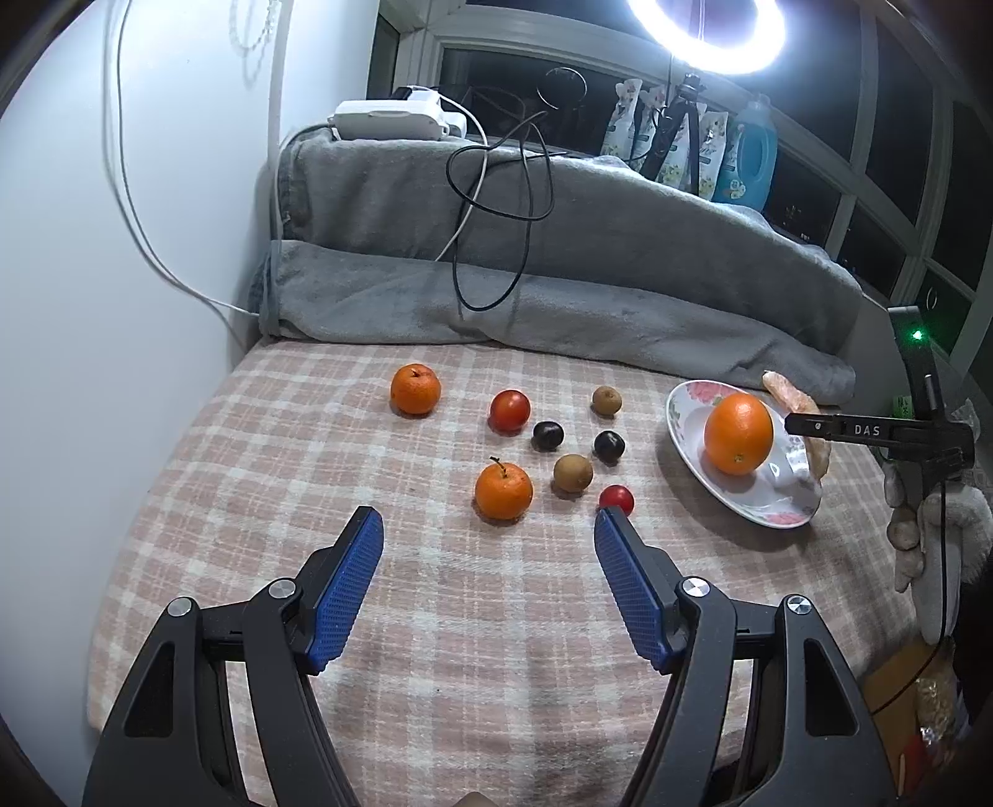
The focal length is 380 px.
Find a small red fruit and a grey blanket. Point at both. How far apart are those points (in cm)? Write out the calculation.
Small red fruit: pixel (512, 407), depth ~ 29.3 cm
Grey blanket: pixel (650, 275), depth ~ 39.1 cm
Gap across the image ~ 22.5 cm
Depth gap = 39.1 - 29.3 = 9.8 cm
Straight-line distance = sqrt(gap across the image**2 + depth gap**2) = sqrt(22.5**2 + 9.8**2) = 24.5 cm
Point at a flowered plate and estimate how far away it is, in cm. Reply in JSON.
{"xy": [781, 497], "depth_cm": 26.0}
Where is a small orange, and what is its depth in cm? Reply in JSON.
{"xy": [739, 424], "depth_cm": 25.5}
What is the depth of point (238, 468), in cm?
23.2
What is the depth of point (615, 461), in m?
0.294
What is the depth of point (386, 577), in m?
0.196
